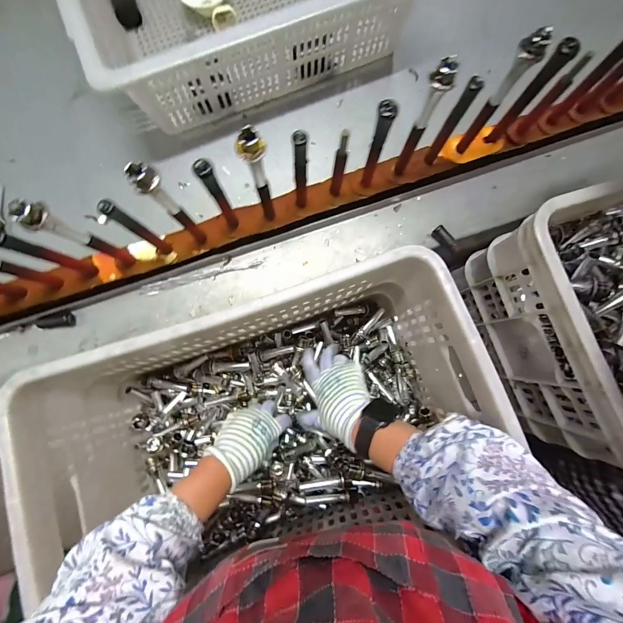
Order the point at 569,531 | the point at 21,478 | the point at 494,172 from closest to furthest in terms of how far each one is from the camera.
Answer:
the point at 569,531, the point at 21,478, the point at 494,172

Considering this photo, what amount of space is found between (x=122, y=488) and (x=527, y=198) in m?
0.791

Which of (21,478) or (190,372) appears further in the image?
(190,372)

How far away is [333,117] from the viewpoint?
1.725 ft

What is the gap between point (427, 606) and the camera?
19.1cm

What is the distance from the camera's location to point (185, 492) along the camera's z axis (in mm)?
371

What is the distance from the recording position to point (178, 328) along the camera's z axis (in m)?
0.348

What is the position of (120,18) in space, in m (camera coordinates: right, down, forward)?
(-0.335, -0.514, 0.543)

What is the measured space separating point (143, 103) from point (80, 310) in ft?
1.068

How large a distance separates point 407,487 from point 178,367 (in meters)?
0.416

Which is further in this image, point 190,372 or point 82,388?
point 190,372

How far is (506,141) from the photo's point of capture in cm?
49.2

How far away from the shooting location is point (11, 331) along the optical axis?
1.522ft

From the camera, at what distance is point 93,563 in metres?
0.292

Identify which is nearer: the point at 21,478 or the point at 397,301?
the point at 21,478

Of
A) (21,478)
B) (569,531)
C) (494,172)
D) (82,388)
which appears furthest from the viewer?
(494,172)

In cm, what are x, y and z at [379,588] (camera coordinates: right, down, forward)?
(4.6, 18.7, 20.9)

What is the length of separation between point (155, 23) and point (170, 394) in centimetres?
67.3

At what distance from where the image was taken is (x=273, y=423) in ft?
1.540

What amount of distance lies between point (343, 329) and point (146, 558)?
1.443 ft

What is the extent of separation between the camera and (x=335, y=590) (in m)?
0.185

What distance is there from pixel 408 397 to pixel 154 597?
0.422 m

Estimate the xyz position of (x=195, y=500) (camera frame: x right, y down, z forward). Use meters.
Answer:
(-0.139, 0.226, 0.370)
